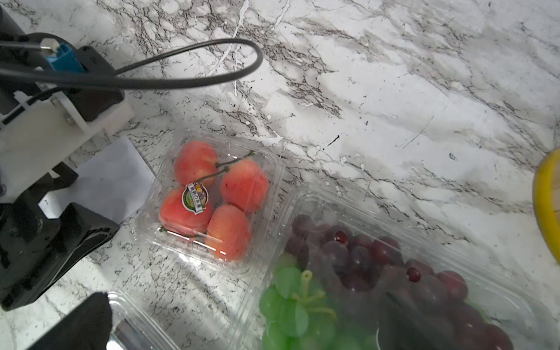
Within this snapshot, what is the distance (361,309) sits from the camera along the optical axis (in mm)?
190

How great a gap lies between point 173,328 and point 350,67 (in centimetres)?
31.1

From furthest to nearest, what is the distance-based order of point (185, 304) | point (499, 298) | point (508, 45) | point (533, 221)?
point (508, 45), point (533, 221), point (499, 298), point (185, 304)

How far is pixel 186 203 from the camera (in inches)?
8.74

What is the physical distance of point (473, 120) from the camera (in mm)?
324

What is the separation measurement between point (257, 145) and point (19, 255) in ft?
0.666

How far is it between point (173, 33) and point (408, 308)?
363 mm

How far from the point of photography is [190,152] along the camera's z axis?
0.794ft

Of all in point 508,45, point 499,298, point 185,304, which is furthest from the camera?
point 508,45

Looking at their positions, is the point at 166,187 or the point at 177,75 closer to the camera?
the point at 166,187

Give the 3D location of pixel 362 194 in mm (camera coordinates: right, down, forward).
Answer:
(77, 16, 286)

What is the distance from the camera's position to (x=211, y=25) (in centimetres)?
34.2

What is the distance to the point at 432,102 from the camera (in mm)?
328

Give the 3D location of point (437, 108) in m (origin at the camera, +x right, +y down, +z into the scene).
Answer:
(0.169, -0.070, 0.326)

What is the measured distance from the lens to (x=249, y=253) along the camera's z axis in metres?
0.249

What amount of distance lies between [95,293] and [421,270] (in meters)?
0.187

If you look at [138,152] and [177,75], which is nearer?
[138,152]

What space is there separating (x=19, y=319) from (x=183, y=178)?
0.176m

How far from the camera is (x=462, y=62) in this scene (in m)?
0.350

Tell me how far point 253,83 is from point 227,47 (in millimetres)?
62

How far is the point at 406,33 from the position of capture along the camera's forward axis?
0.360 metres

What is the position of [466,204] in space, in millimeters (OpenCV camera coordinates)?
(174, 24, 292)

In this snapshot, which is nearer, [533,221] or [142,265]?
[142,265]
